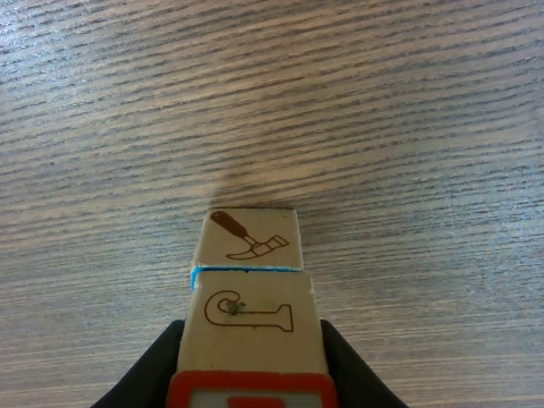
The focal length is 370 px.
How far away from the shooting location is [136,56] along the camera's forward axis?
9.7 cm

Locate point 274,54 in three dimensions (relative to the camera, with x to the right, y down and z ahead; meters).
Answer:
(0.001, -0.040, 0.098)

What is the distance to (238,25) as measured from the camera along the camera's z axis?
9.4 cm

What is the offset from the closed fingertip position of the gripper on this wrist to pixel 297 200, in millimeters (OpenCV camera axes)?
(13, -36, 24)

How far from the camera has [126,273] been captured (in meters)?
0.135

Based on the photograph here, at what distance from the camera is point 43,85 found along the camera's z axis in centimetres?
10.1

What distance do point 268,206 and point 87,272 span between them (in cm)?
7.4

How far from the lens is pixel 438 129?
0.108 m

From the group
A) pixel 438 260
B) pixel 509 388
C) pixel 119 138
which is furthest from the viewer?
pixel 509 388

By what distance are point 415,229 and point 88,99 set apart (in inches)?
4.32

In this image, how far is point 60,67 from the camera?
99 millimetres

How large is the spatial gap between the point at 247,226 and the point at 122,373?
0.108 meters

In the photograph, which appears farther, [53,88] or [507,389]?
[507,389]

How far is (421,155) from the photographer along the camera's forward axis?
0.367ft

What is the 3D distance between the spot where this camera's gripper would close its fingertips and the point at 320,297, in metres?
0.051

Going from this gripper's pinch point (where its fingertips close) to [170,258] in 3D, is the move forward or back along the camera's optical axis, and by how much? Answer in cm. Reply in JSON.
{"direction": "forward", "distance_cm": 3.7}

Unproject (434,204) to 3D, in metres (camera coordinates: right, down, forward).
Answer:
(0.052, 0.000, 0.120)

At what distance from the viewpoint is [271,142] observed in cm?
11.0

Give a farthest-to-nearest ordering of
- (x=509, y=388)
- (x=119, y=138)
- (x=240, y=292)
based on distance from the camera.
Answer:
(x=509, y=388)
(x=119, y=138)
(x=240, y=292)

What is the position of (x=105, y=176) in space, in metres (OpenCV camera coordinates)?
(-0.053, -0.009, 0.115)

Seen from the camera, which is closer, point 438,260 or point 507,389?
point 438,260

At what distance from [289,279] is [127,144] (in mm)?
63

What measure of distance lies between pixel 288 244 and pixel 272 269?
0.010 metres

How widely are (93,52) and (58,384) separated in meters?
0.156

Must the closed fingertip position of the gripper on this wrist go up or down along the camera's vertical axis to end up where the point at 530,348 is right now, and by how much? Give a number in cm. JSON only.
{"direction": "down", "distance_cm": 2.4}

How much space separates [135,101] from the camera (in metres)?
0.103

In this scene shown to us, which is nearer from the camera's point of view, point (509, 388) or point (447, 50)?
point (447, 50)
